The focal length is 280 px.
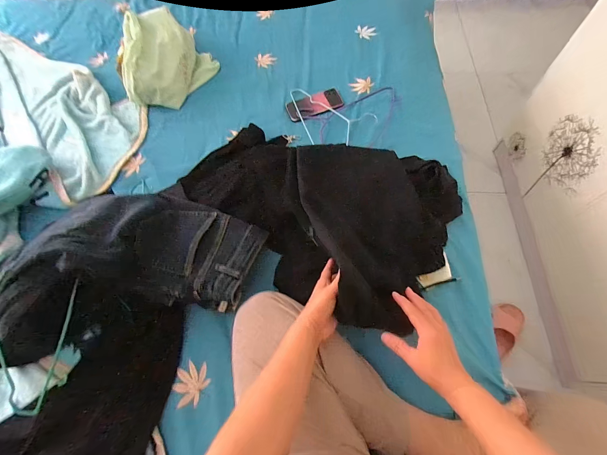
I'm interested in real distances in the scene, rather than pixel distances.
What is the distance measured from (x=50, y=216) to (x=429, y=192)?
979 mm

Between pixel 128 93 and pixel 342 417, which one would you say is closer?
pixel 342 417

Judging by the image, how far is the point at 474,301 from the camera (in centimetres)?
57.0

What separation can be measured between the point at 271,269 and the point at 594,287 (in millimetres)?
876

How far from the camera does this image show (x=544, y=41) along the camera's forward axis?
1.41 meters

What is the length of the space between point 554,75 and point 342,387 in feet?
3.89

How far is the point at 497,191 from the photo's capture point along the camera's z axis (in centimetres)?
118.2

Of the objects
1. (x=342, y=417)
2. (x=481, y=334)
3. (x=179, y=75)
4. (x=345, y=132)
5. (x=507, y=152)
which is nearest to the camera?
(x=342, y=417)

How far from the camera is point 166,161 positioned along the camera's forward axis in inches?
31.12

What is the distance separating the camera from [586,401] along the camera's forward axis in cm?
51.4

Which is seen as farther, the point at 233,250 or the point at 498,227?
the point at 498,227

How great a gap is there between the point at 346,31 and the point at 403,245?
80.0 cm

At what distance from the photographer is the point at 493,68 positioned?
4.906ft

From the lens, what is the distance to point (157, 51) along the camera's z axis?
0.81 m

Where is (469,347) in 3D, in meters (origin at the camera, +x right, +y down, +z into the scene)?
(0.319, 0.230, 0.539)

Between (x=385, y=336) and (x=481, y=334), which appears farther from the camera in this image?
(x=481, y=334)

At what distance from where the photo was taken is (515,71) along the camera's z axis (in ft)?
4.65

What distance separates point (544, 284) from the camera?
92.4 centimetres

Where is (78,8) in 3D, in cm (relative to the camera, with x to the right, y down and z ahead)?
(-85.5, -83.7, 107.9)

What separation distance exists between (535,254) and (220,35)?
137.1 cm

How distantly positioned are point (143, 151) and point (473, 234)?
886mm

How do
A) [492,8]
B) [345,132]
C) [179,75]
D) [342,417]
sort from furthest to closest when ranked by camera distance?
[492,8] → [179,75] → [345,132] → [342,417]

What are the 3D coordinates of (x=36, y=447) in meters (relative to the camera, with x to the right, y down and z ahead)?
(-0.474, 0.390, 0.516)
